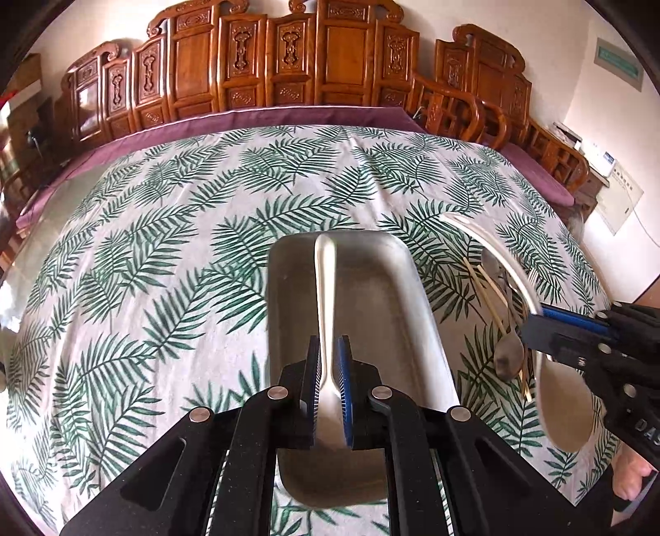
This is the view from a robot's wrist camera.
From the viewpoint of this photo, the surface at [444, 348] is 22 cm away.
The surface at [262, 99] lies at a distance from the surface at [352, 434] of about 125 cm.
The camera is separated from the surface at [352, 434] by 7 cm.
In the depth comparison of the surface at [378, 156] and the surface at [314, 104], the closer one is the surface at [378, 156].
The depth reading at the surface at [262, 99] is 91 cm.
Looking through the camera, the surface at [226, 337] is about 21 cm away.
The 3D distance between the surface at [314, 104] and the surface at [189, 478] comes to 125 cm.
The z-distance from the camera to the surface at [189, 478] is 4 cm.
